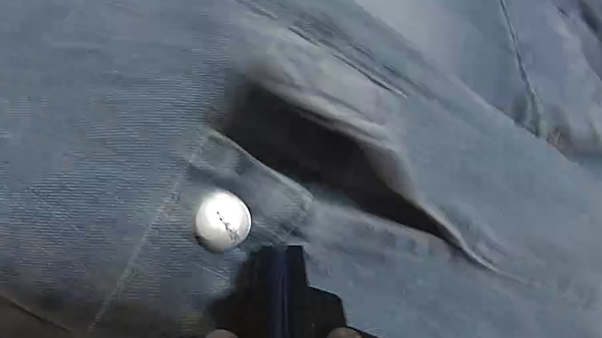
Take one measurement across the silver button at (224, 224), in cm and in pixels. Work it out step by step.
Physical size ≈ 1.6 cm
Endpoints: (202, 202), (241, 241)
Apparent size = √((241 − 202)² + (241 − 202)²) = 55 px
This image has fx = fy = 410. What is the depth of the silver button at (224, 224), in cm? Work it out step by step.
Distance from the camera = focal length × physical size / apparent size = 410 × 1.6 / 55 = 11.9 cm
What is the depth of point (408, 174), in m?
0.136
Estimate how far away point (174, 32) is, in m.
0.138
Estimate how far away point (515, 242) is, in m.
0.141
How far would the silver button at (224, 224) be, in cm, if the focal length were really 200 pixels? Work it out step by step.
Distance from the camera = focal length × physical size / apparent size = 200 × 1.6 / 55 = 5.8 cm
